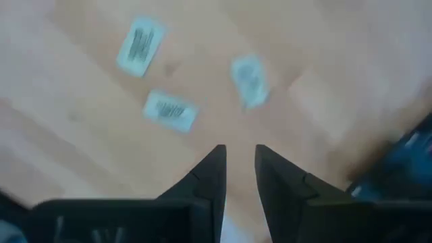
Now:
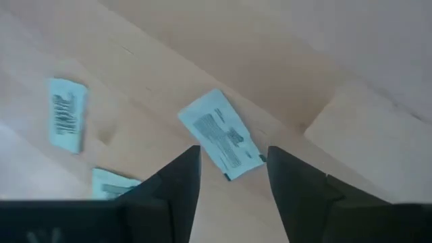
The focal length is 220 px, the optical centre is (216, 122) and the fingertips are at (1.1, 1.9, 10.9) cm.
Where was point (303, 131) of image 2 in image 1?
[289, 85]
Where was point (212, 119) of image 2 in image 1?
[249, 68]
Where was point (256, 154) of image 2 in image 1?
[264, 94]
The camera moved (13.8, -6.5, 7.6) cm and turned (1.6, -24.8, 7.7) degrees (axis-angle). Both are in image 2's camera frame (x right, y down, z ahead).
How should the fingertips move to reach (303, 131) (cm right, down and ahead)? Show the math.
Match in image 1: (289, 85)
Lens distortion: small
Corrected for the turn = (289, 85) rotated by (-1.6, 24.8, -7.7) degrees = (413, 62)
Disparity in x = 413 − 303 = 110 px
Pixels from centre = 413 − 216 = 197 px
Depth = (focal length × move right − pixels from centre × move ahead) ÷ disparity = (220 × 13.8 − 197 × 7.6) ÷ 110 = (3036 − 1497.2) ÷ 110 = 1538.8 ÷ 110 = 14.0 cm
Right of the camera = (x − centre x) × depth ÷ focal length = (303 − 216) × 14.0 ÷ 220 = 5.5 cm
Down from the camera = (y − centre y) × depth ÷ focal length = (131 − 122) × 14.0 ÷ 220 = 0.6 cm
From the fingertips = (right, down, depth) − fingertips = (5.5, 0.6, 14.0) − (1.1, 1.9, 10.9) = (4.4, -1.3, 3.1) cm
Between the fingers? no
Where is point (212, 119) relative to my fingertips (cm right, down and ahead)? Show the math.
Match in image 1: (249, 68)
Lens distortion: small
Corrected for the turn = (249, 68) rotated by (-1.6, 24.8, -7.7) degrees = (350, 54)
Disparity in x = 350 − 212 = 138 px
Pixels from centre = 350 − 216 = 134 px
Depth = (focal length × move right − pixels from centre × move ahead) ÷ disparity = (220 × 13.8 − 134 × 7.6) ÷ 138 = (3036 − 1018.4) ÷ 138 = 2017.6 ÷ 138 = 14.6 cm
Right of the camera = (x − centre x) × depth ÷ focal length = (212 − 216) × 14.6 ÷ 220 = -0.3 cm
Down from the camera = (y − centre y) × depth ÷ focal length = (119 − 122) × 14.6 ÷ 220 = -0.2 cm
From the fingertips = (right, down, depth) − fingertips = (-0.3, -0.2, 14.6) − (1.1, 1.9, 10.9) = (-1.4, -2.1, 3.7) cm
Between the fingers? no
